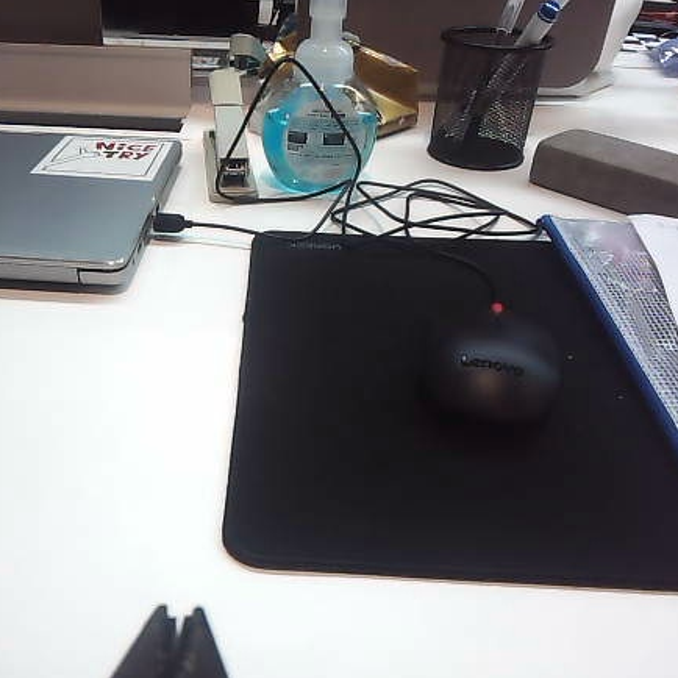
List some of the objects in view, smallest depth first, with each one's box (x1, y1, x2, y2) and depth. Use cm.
black computer mouse: [423, 303, 561, 423]; 31.2 cm
black cable: [152, 212, 262, 236]; 47.5 cm
black cable: [331, 178, 539, 239]; 55.4 cm
black mesh pen holder: [428, 27, 553, 170]; 56.9 cm

